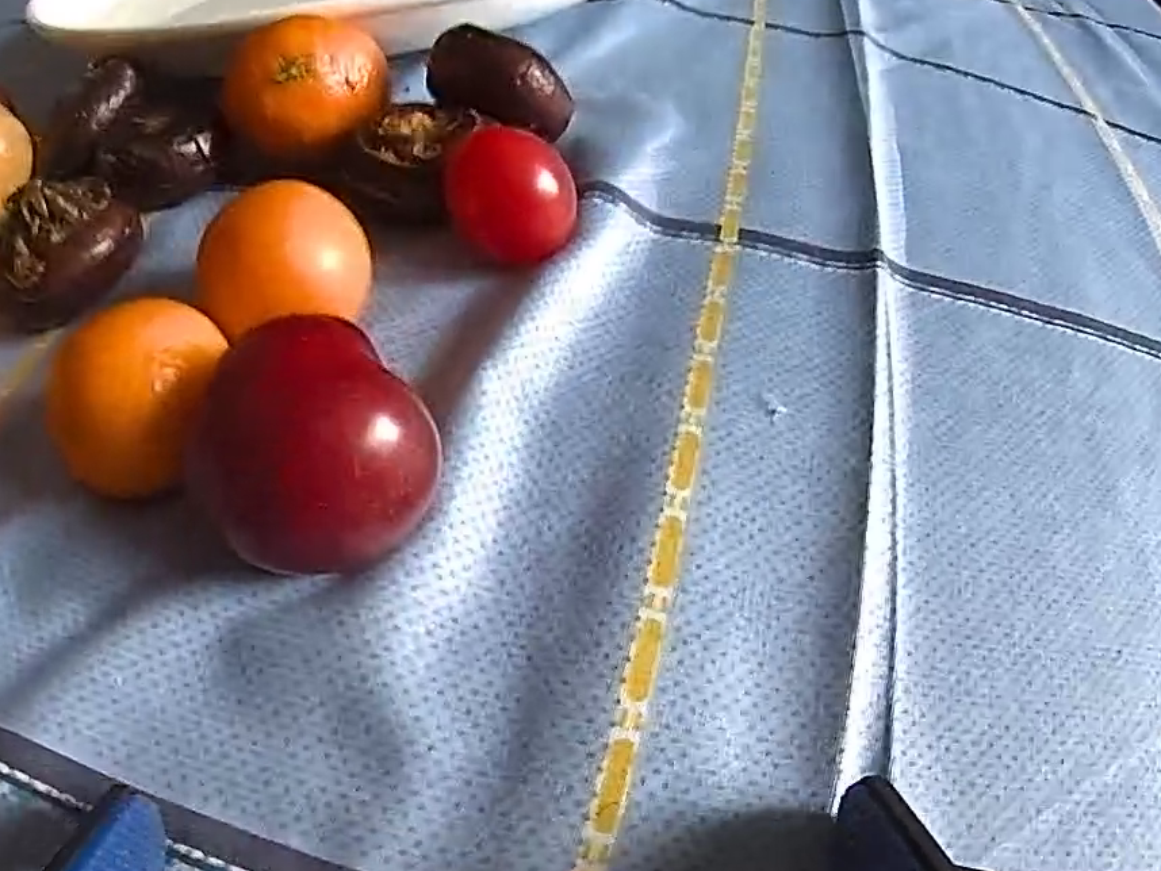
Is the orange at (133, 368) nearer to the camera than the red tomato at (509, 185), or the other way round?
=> The orange.
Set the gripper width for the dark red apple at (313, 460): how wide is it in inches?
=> 1.6 inches.
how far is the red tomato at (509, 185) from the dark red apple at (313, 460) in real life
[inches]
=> 3.5 inches.
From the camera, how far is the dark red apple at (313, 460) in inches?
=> 4.6 inches.
